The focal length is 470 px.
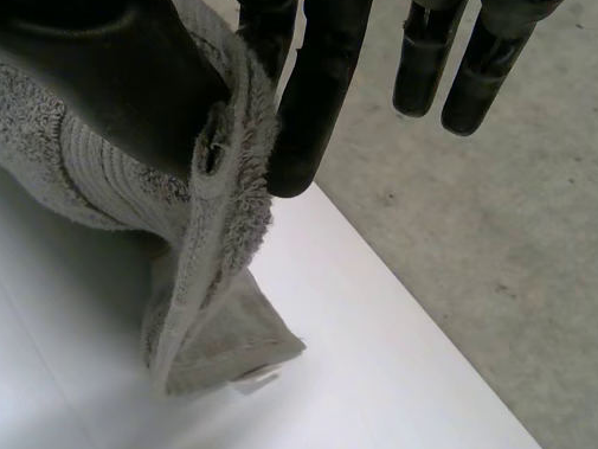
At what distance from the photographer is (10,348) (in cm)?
25.2

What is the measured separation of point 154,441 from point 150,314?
0.09 metres

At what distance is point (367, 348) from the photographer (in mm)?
514

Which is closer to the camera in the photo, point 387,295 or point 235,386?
point 235,386

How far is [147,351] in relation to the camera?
0.31m

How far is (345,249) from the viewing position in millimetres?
664

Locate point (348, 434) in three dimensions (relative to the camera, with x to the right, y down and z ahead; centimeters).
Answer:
(4.2, 17.7, 39.1)

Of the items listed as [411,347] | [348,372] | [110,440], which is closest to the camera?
[110,440]

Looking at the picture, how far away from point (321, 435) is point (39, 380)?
0.708 ft

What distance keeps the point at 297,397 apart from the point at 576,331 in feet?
1.42

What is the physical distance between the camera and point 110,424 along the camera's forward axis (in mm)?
260

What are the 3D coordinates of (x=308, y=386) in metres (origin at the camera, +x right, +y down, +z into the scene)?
(0.008, 0.139, 0.398)

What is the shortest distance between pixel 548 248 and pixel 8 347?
0.62m

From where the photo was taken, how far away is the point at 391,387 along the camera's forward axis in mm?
489

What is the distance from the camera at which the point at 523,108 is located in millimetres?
622

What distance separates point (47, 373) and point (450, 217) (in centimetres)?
56.3

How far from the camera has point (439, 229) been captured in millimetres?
688

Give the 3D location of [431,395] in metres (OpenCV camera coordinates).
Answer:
(0.153, 0.197, 0.539)

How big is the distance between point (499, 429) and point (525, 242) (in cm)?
24.6

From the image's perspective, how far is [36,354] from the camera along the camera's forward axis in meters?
0.26

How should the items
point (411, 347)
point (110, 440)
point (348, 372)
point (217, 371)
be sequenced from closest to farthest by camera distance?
point (110, 440)
point (217, 371)
point (348, 372)
point (411, 347)

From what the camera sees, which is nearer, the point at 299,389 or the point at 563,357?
the point at 299,389
